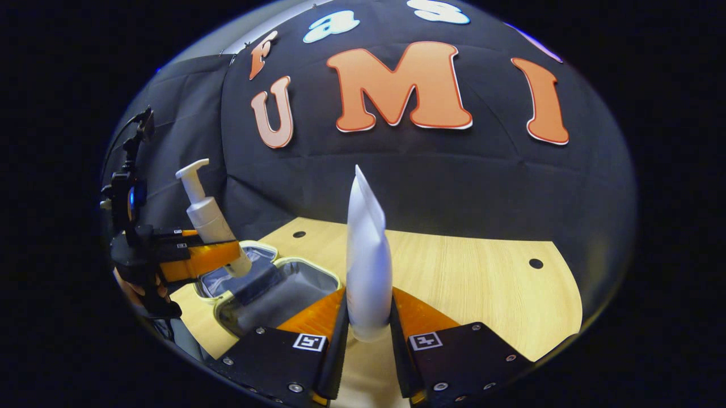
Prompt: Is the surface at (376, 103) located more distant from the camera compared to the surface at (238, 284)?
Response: Yes

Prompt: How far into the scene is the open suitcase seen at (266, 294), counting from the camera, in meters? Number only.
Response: 0.345

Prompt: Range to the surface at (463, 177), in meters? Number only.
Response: 0.415

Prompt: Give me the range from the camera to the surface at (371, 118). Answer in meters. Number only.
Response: 0.414

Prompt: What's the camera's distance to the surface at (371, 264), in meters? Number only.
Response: 0.088

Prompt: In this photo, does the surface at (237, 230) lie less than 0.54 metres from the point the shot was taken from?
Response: No

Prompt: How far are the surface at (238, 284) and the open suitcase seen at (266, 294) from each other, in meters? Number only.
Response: 0.076

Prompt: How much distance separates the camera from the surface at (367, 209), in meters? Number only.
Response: 0.093

